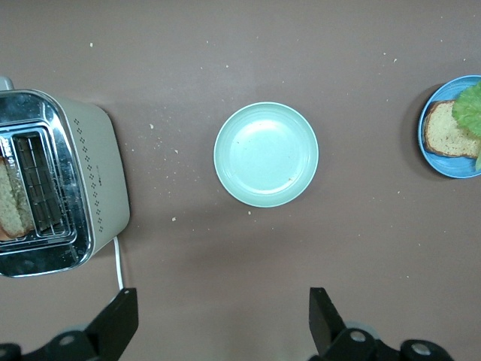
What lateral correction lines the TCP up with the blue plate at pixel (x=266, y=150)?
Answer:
0.055 m to the right or so.
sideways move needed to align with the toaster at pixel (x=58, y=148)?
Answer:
Best guess: 0.229 m to the left.
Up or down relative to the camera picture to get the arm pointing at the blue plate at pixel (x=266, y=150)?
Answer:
It's up.
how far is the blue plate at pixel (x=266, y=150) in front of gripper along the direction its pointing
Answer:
The blue plate at pixel (x=266, y=150) is 0.414 m ahead.
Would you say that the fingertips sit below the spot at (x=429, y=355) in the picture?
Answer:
No.
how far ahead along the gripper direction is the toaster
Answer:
About 0.219 m.
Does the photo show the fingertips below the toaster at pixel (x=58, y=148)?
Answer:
Yes.
